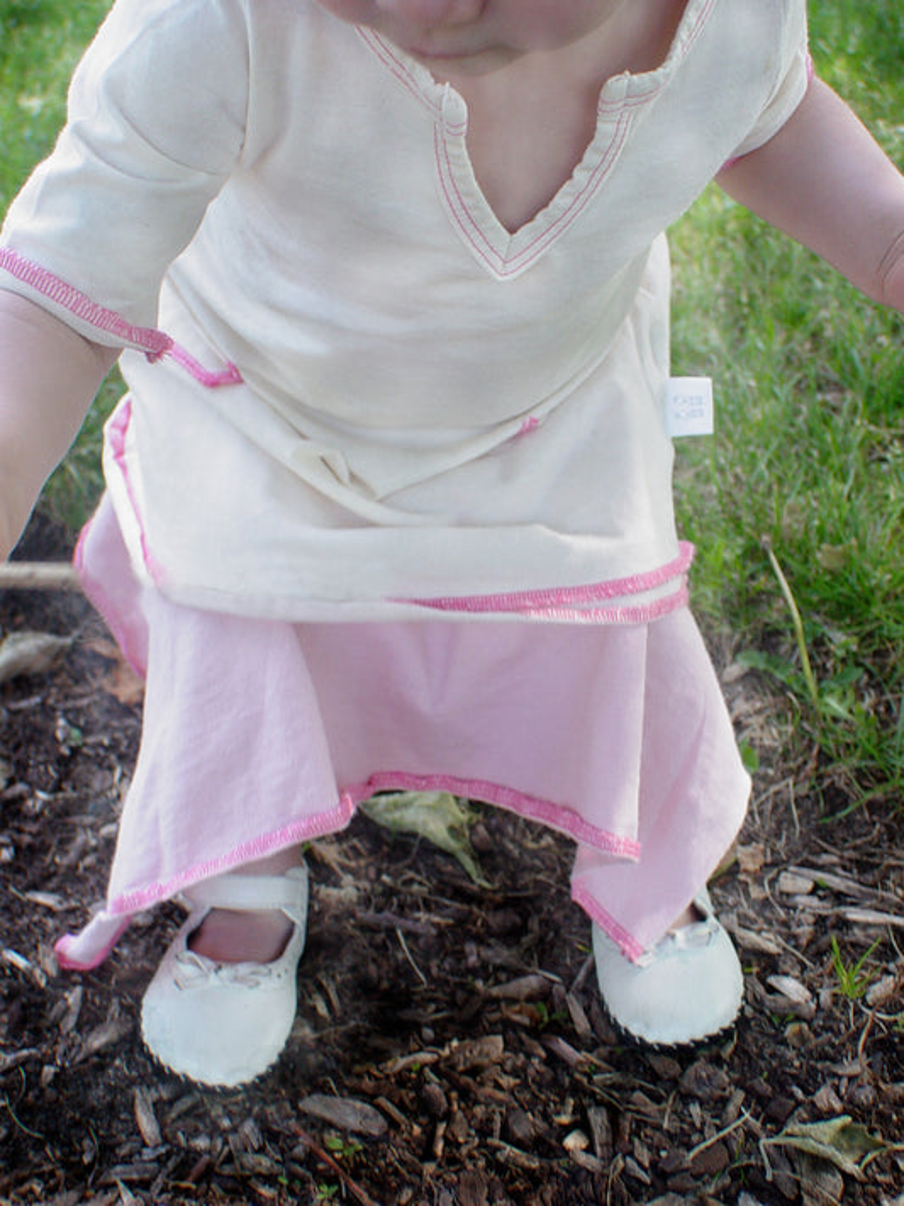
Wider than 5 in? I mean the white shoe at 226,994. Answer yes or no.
No

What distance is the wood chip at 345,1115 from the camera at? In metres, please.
The wood chip at 345,1115 sits about 0.731 m away.

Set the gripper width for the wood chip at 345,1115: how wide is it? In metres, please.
About 0.014 m across.

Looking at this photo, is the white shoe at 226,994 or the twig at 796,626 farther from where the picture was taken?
The twig.

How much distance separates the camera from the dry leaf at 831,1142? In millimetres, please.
It's about 719 mm away.

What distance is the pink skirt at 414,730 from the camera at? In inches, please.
About 29.6 in.

